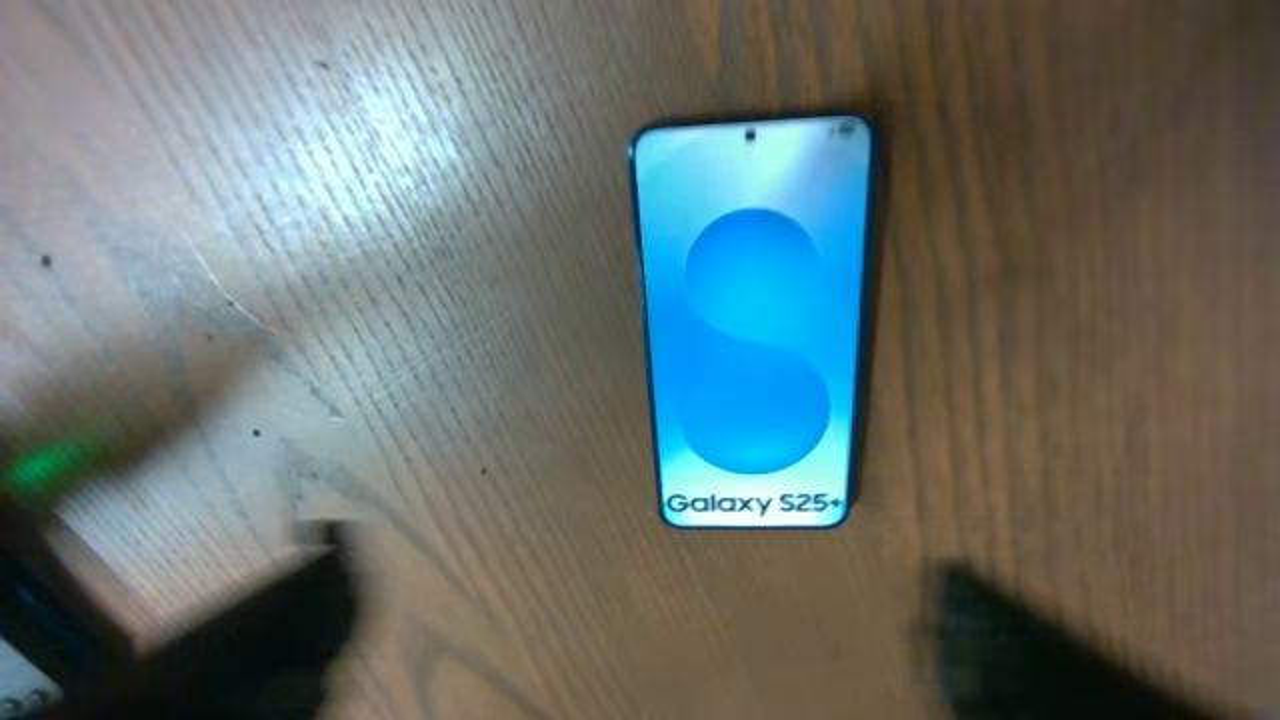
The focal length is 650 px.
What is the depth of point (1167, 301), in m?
0.22
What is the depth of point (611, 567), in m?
0.29
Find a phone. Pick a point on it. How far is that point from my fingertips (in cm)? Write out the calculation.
Where the fingertips would meet: at (637, 591), depth ≈ 9.5 cm
Phone: at (749, 187), depth ≈ 20.4 cm
Forward = object depth - fingertip depth = 20.4 - 9.5 = 10.9 cm
Right of the fingertips ≈ 3.4 cm
Down from the fingertips ≈ -8.8 cm
Straight-line distance = √(forward² + right² + down²) = √(10.9² + 3.4² + (-8.8)²) = 14.4 cm
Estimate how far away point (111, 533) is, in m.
0.30
